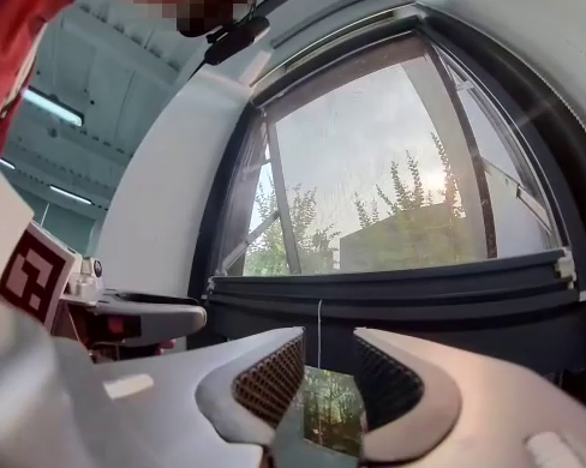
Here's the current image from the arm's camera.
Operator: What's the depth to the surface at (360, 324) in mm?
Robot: 194
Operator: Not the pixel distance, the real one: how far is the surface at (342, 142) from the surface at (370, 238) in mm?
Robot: 345
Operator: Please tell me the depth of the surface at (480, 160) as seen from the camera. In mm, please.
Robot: 295
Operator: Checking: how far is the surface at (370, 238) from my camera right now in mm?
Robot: 539
